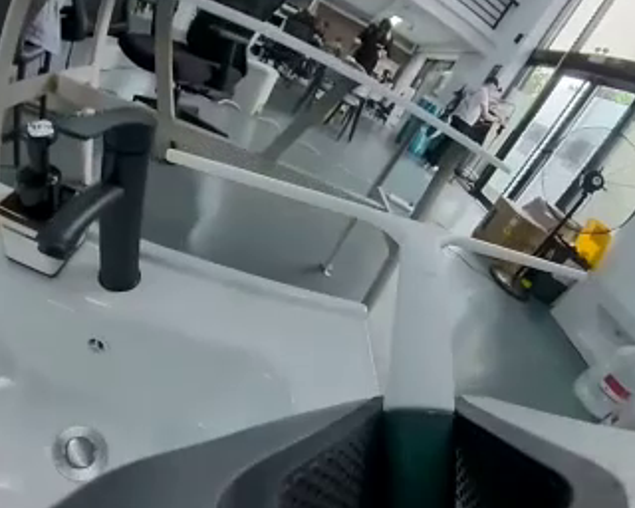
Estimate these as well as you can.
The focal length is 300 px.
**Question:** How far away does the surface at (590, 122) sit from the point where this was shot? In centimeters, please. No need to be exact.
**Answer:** 242 cm

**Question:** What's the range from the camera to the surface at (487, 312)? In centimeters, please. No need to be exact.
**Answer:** 159 cm

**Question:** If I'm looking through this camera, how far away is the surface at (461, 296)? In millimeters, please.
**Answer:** 1622 mm

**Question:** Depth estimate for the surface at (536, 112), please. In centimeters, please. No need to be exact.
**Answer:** 328 cm

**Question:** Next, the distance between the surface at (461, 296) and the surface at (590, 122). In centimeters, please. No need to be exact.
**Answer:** 310 cm

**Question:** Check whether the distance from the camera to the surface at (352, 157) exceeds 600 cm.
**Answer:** nope

